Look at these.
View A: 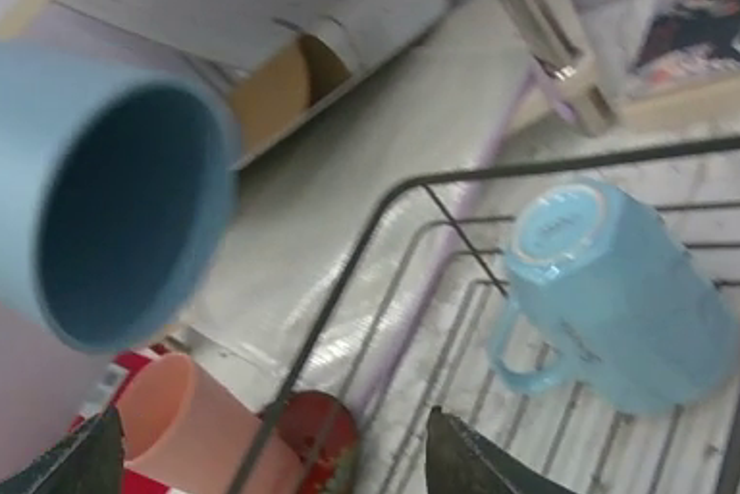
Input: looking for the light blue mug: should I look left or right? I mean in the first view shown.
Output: right
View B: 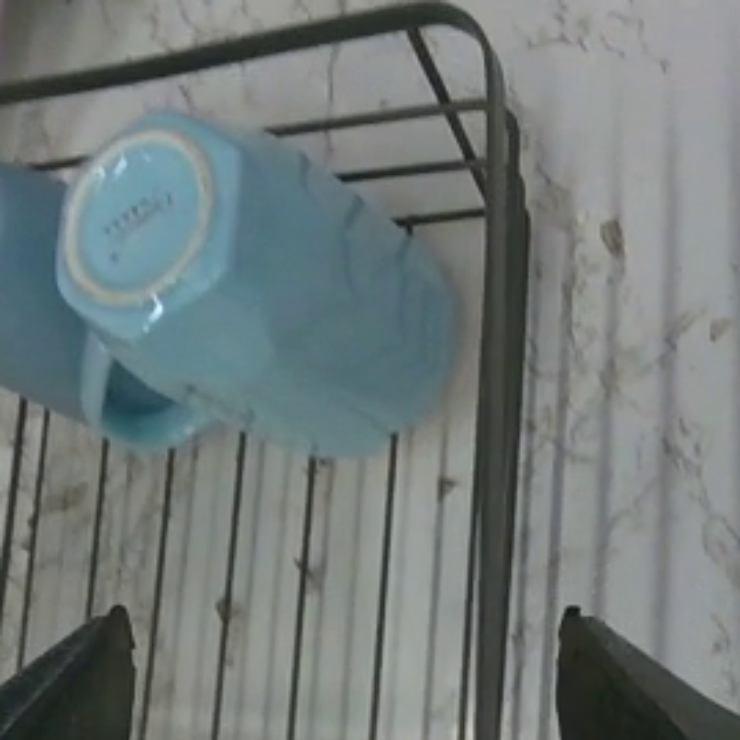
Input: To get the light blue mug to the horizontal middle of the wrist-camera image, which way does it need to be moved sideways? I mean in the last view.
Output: right
